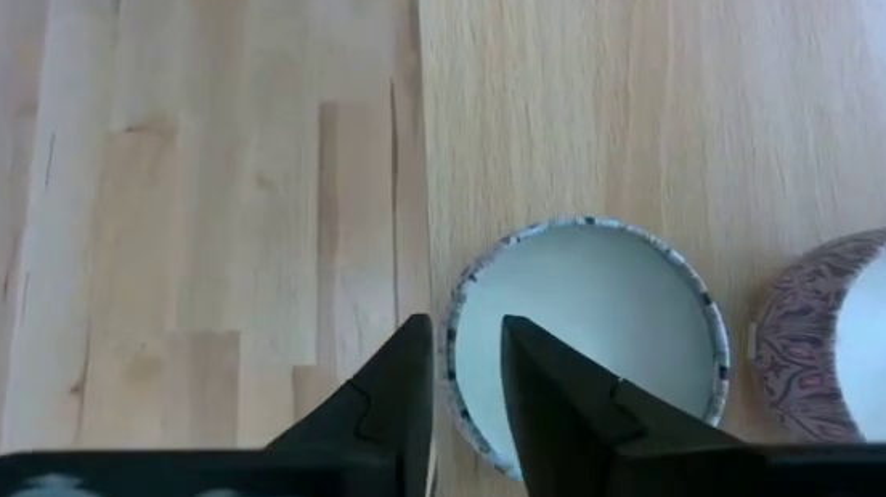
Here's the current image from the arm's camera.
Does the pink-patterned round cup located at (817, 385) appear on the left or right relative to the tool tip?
right
